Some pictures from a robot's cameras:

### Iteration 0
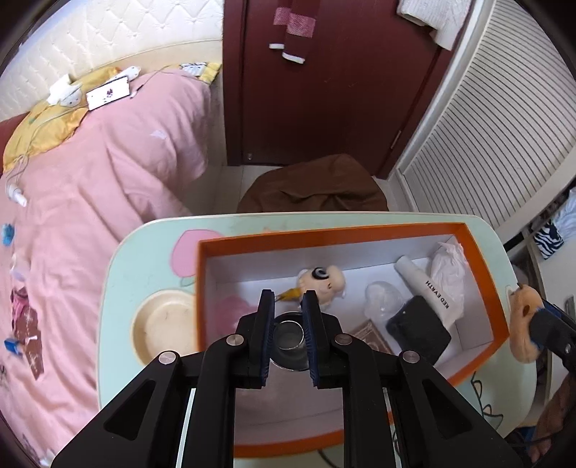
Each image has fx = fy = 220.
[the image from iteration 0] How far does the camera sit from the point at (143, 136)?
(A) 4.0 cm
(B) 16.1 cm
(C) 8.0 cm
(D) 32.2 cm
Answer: D

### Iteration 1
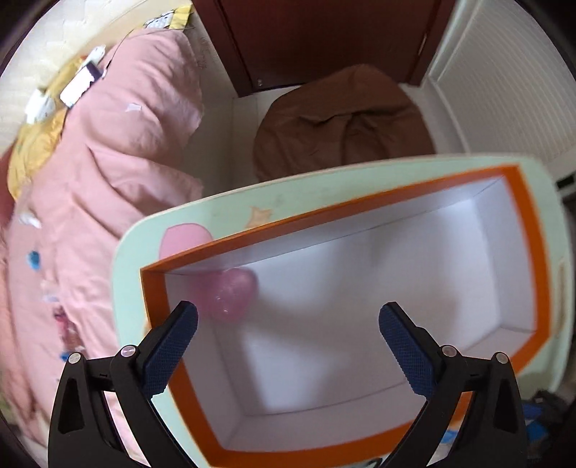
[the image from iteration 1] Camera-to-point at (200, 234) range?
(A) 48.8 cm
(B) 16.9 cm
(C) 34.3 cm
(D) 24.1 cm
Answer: B
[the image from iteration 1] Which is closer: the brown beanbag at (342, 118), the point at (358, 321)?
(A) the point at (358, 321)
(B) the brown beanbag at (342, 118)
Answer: A

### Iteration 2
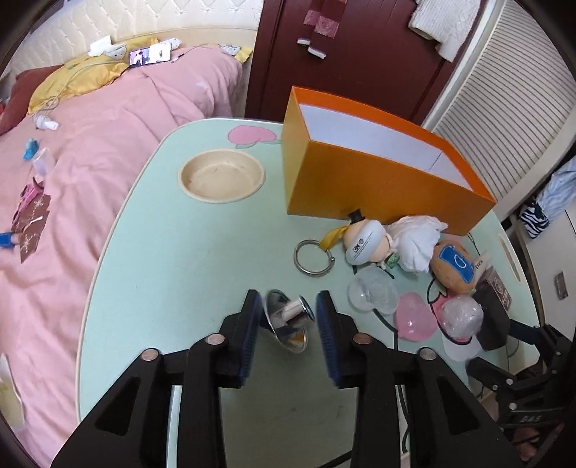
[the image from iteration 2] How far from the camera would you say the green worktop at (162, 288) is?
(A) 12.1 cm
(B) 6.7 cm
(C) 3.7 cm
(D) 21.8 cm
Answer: A
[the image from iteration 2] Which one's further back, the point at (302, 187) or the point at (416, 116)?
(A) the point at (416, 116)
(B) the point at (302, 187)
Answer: A

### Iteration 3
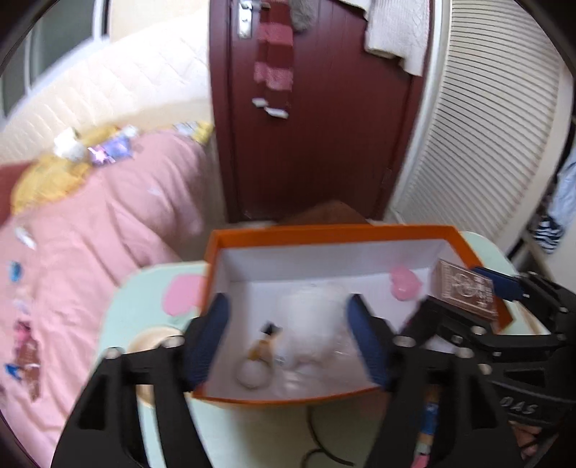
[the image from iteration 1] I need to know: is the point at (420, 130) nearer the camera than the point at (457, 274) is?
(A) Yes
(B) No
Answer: B

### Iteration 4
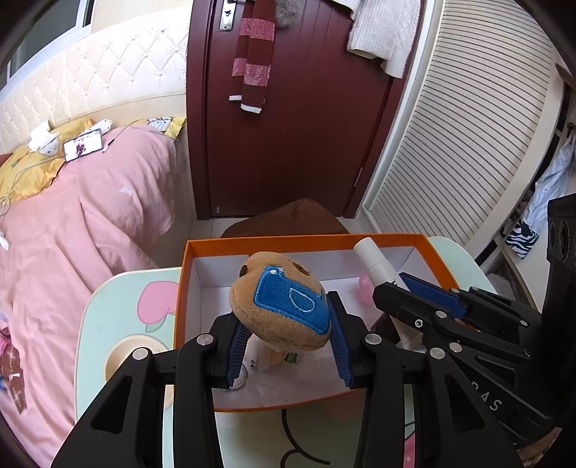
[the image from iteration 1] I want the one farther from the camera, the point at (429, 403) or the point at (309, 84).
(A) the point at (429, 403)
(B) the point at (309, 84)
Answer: B
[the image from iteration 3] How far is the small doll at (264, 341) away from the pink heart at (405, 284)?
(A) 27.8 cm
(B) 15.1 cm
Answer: B
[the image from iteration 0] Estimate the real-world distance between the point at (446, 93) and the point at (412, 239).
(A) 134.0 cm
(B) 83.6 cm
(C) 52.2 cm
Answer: B
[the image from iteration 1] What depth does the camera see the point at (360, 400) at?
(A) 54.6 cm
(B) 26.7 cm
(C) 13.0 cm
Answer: C
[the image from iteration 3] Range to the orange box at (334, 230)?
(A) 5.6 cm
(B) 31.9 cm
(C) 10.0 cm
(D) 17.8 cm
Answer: D
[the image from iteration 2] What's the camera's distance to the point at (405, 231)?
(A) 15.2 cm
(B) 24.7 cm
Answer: A
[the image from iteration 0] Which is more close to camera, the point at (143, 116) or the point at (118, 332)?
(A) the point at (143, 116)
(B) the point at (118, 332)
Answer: B
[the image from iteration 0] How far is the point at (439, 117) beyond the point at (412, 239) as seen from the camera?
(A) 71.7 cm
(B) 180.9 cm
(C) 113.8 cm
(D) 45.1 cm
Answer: D
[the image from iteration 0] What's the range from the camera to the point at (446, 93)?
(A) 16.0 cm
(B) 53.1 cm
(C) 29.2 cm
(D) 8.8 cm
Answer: B
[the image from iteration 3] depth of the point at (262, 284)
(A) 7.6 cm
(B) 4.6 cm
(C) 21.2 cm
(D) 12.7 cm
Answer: C
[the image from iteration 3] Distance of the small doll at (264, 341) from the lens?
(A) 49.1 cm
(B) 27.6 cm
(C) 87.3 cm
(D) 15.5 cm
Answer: D
